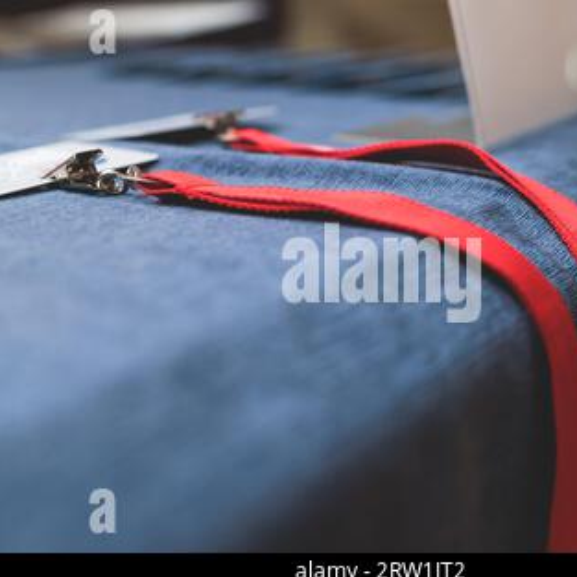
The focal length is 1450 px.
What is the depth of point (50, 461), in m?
0.351
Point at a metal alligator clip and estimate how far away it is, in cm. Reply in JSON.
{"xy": [94, 176], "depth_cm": 51.2}
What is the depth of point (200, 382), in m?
0.378
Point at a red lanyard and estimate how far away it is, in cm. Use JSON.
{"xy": [531, 292], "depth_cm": 45.1}
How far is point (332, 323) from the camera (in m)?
0.410
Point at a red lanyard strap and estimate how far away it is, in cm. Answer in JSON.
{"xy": [498, 260], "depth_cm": 44.9}
